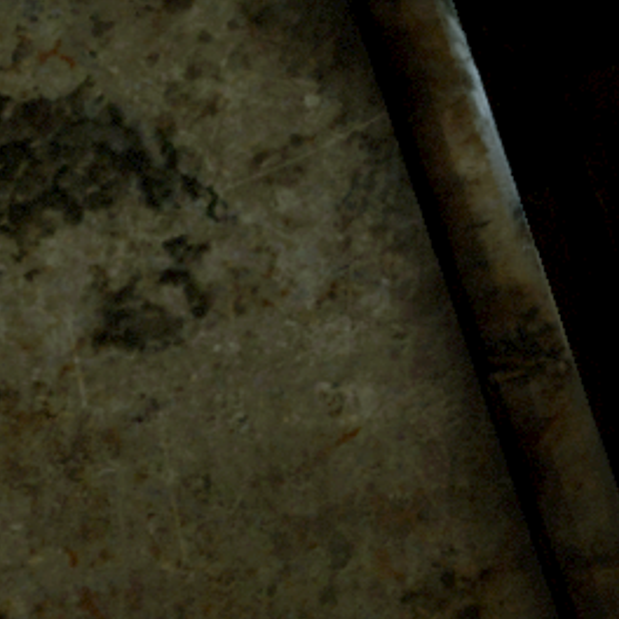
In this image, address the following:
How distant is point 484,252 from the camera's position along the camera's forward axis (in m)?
0.77

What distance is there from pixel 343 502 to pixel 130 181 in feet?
1.33

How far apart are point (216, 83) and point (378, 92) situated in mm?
170

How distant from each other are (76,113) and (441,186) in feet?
1.26

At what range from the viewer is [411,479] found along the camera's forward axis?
2.70ft

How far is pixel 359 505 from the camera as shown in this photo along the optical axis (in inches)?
32.2

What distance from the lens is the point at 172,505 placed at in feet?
2.62

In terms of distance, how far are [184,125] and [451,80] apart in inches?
10.8

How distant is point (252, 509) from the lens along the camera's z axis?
81cm

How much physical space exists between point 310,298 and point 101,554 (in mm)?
345

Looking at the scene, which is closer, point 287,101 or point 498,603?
point 287,101

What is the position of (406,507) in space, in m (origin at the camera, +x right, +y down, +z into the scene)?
(0.10, 0.20, 0.82)

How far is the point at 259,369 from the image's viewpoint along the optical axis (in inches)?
31.3

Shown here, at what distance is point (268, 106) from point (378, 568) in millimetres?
498

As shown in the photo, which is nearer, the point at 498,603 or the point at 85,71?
the point at 85,71

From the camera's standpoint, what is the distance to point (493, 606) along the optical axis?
84 centimetres

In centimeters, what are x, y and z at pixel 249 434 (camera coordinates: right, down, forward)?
(-7, 13, 80)

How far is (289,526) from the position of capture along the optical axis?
0.81 meters

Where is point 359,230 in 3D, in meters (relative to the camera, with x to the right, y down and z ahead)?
(0.05, -0.09, 0.79)

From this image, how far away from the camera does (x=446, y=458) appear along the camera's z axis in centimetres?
82

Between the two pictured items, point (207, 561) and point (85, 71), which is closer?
point (85, 71)
